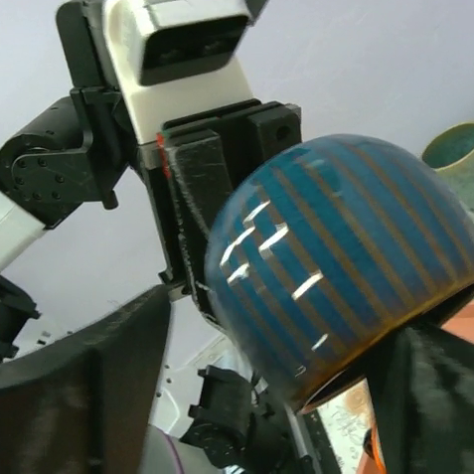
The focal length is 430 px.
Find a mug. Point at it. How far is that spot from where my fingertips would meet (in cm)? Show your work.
Where the fingertips would meet: pixel (261, 293), depth ≈ 14.9 cm
Mug: pixel (346, 265), depth ≈ 10.3 cm
Ahead = object depth - fingertip depth = 10.3 - 14.9 = -4.6 cm
Right of the fingertips ≈ 2.1 cm
Down from the fingertips ≈ -1.2 cm
Total distance = √(ahead² + right² + down²) = √((-4.6)² + 2.1² + (-1.2)²) = 5.2 cm
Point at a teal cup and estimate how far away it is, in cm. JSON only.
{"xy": [469, 161], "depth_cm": 52.2}
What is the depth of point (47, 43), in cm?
57.4
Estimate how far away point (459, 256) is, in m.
0.106
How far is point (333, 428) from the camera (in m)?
0.507
